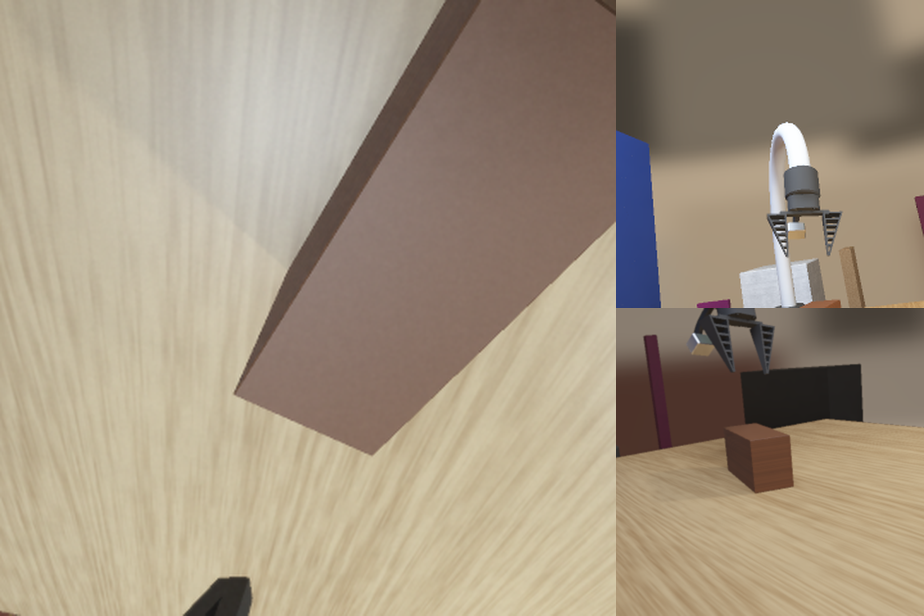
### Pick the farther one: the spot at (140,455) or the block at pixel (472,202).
I think the spot at (140,455).

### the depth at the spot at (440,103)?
Roughly 12.1 cm.

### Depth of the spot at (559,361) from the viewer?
Maybe 25.6 cm.

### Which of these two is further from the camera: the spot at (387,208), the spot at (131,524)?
The spot at (131,524) is farther.

